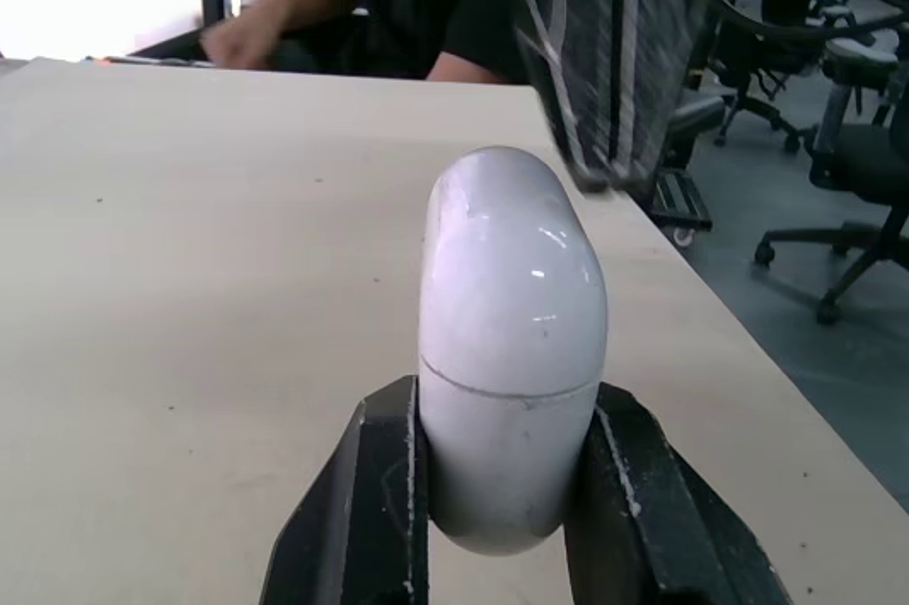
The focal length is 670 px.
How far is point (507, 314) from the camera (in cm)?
6.5
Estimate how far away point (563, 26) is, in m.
0.078
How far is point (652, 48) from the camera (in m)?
0.077
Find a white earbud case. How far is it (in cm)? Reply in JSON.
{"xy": [509, 338], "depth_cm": 6.5}
